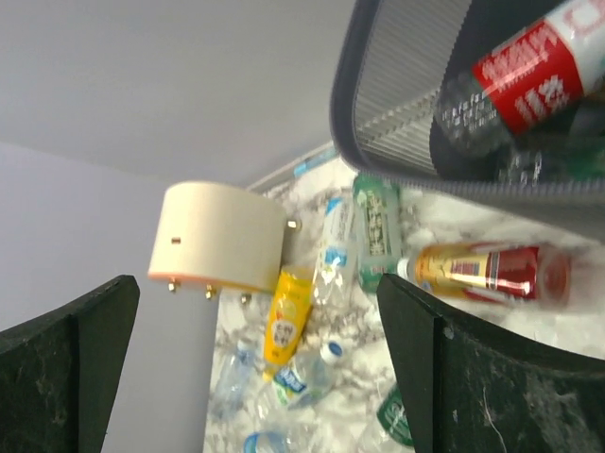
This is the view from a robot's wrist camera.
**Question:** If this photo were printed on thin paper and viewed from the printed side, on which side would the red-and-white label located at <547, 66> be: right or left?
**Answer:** Right.

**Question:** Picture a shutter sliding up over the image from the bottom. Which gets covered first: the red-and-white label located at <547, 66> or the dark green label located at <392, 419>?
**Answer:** The dark green label.

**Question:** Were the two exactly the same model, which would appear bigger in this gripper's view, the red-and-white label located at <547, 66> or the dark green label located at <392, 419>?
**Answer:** The red-and-white label.

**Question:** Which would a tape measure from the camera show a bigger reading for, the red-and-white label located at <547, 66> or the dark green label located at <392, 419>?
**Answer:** The dark green label.

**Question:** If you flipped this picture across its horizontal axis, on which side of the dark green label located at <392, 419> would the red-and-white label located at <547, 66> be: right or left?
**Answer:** Right.

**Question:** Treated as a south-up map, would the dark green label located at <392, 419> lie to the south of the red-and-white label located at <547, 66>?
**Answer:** No.

